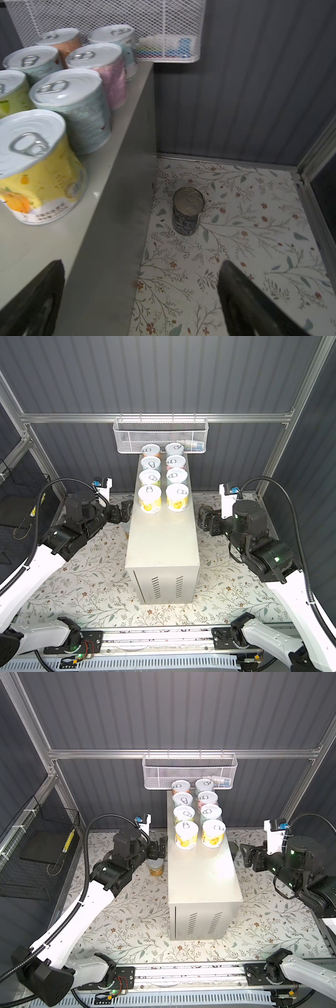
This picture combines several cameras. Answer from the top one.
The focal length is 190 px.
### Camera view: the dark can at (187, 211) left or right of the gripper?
right

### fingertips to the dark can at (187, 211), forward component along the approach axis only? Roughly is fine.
28 cm

